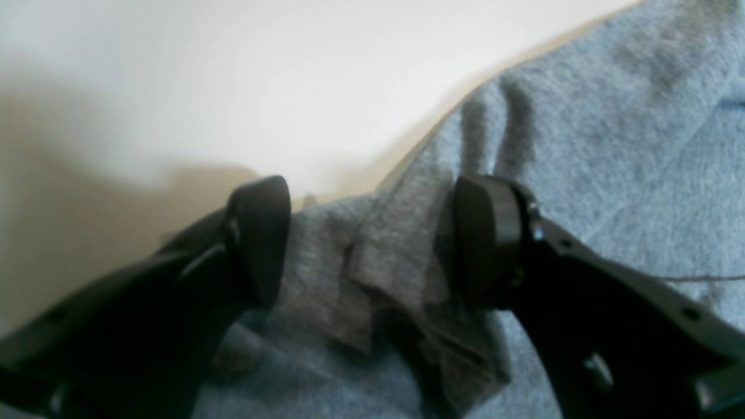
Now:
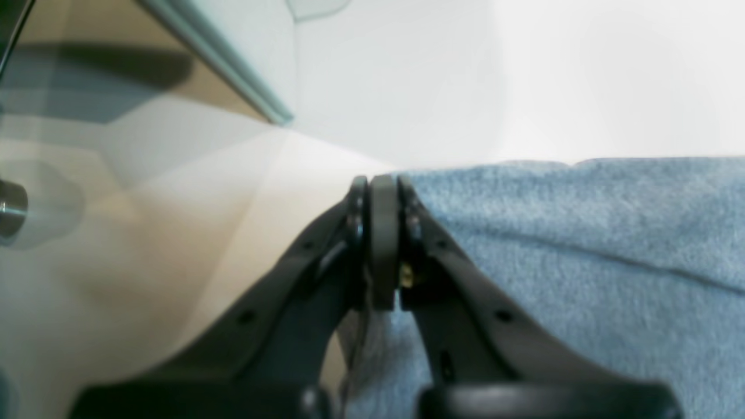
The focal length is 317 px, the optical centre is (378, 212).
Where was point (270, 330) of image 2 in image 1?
on the gripper
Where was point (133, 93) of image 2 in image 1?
out of view
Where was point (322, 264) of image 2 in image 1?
on the gripper
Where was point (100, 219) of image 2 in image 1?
out of view
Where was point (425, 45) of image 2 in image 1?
out of view
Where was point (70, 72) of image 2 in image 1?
out of view
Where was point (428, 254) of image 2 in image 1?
on the gripper
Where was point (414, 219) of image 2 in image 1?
on the gripper
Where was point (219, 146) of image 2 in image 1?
out of view
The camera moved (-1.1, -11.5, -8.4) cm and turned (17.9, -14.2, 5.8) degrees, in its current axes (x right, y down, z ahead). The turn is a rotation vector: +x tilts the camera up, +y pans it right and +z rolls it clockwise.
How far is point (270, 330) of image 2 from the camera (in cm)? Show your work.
In image 1: it moves with the camera, so can't triangulate
Estimated depth ≈ 6.0 cm
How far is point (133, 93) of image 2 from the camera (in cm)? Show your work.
In image 1: out of view, so can't triangulate
Estimated depth ≈ 29.6 cm
